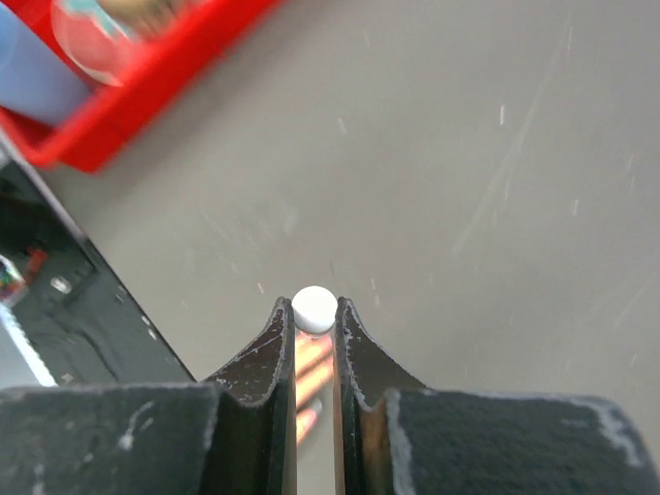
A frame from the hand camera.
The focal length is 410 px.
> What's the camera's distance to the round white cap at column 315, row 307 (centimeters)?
The camera is 13.1 cm from the round white cap at column 315, row 307.
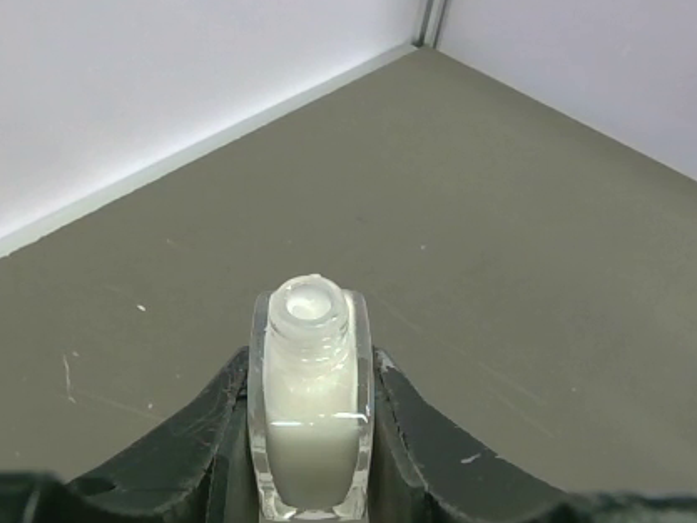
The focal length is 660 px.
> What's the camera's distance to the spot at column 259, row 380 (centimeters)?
The camera is 11.0 cm from the spot at column 259, row 380.
